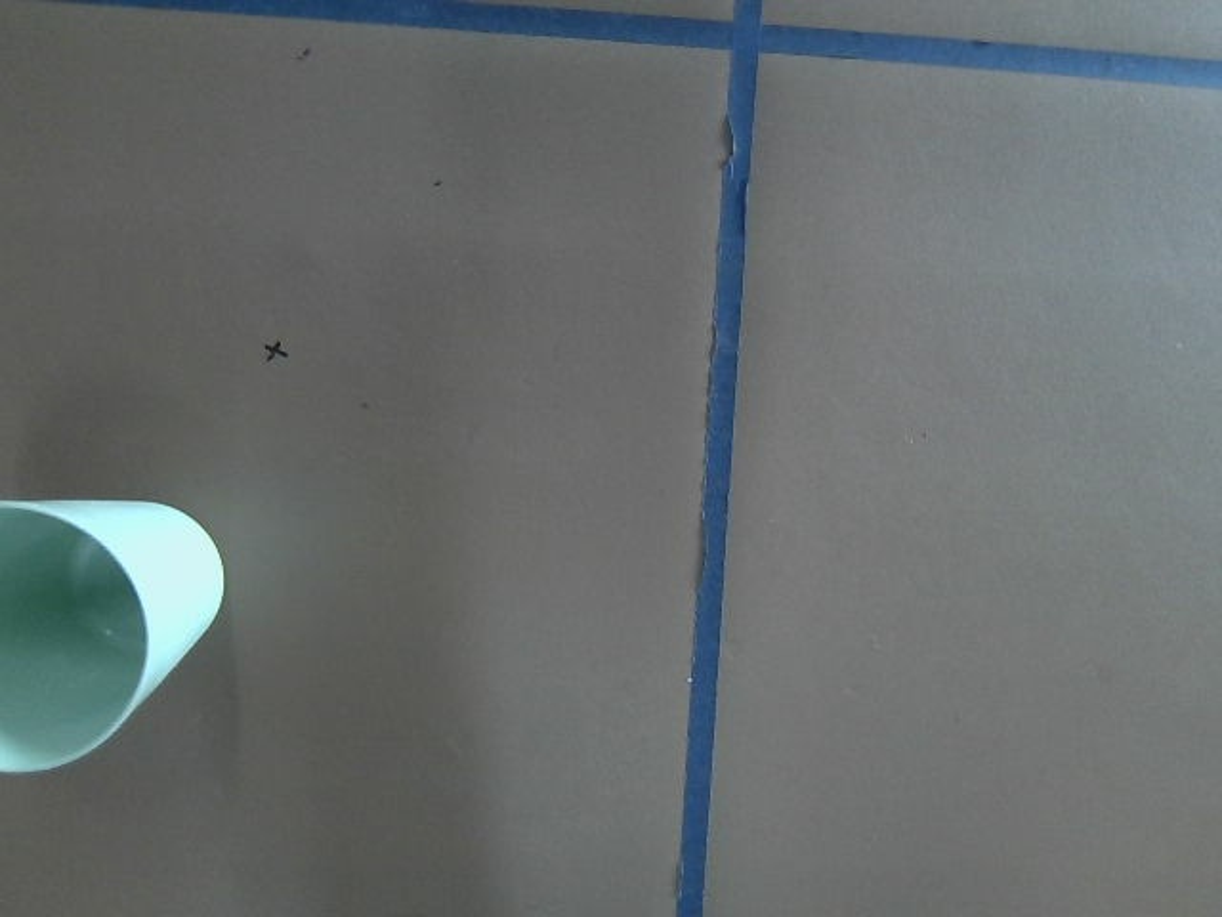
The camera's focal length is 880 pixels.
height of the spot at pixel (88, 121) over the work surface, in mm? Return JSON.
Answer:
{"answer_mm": 0}
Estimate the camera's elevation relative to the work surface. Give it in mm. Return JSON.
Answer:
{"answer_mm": 330}
